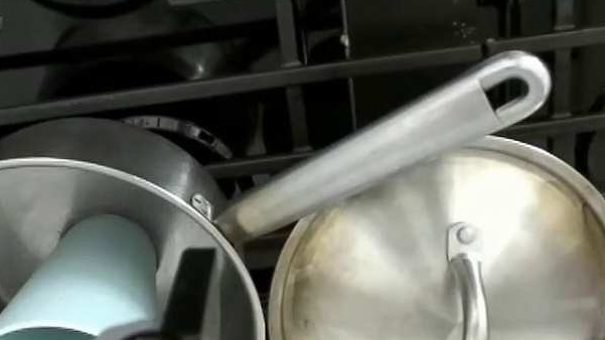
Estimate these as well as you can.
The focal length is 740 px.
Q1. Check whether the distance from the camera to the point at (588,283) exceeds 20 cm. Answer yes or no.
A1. Yes.

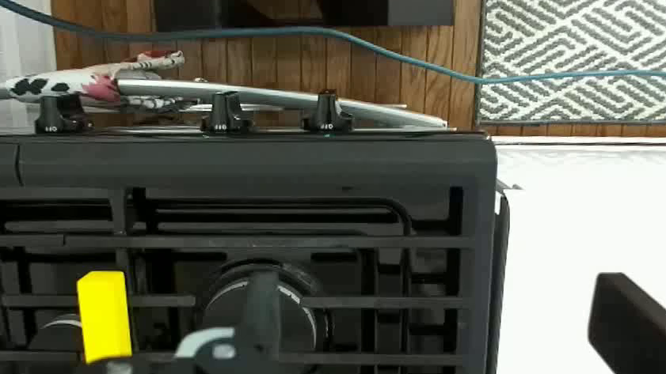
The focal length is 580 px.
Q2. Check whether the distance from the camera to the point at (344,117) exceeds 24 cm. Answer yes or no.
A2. Yes.

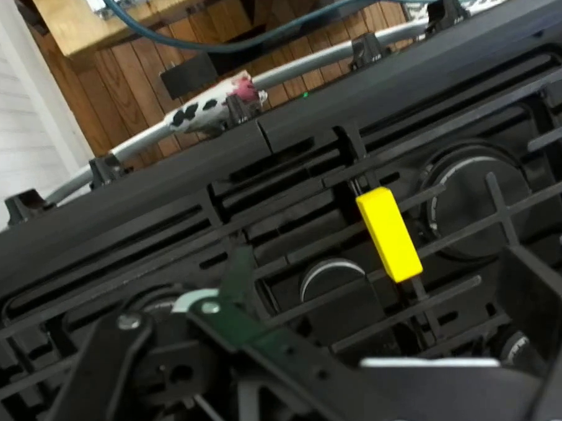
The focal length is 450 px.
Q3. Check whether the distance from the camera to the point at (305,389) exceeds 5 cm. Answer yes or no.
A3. Yes.

